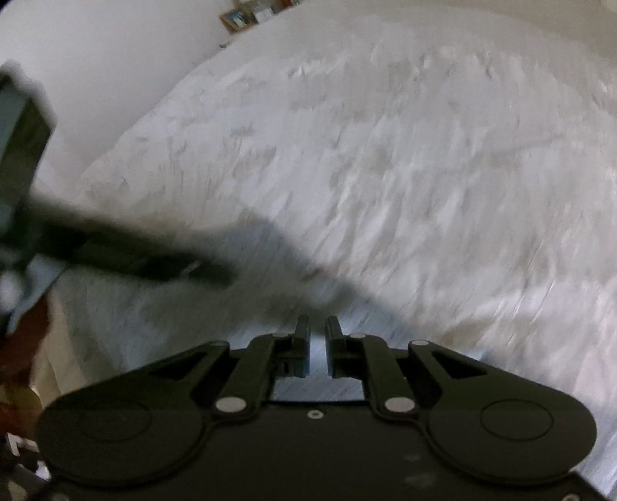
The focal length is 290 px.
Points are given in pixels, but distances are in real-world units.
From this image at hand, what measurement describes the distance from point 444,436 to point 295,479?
30 mm

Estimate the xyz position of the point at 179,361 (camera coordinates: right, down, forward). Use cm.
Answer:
(-4.2, 2.9, 7.8)

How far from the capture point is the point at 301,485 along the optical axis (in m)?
0.038

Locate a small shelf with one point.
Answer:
[239,15]

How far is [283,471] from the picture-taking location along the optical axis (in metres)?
0.041

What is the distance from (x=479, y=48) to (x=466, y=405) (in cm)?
41.3

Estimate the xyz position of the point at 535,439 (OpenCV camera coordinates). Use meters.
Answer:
(0.044, 0.035, 0.038)

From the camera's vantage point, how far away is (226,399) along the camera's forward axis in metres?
0.060

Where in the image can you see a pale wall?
[96, 58]

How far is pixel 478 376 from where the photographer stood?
0.210 feet

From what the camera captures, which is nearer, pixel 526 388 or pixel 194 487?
pixel 194 487

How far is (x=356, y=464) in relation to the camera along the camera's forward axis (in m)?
0.042

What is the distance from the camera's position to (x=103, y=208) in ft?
1.190

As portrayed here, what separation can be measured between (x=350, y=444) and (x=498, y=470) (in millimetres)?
29

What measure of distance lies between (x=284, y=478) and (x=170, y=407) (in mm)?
32

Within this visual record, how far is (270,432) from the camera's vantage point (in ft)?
0.168

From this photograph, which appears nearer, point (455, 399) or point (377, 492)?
point (377, 492)

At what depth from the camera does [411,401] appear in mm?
59
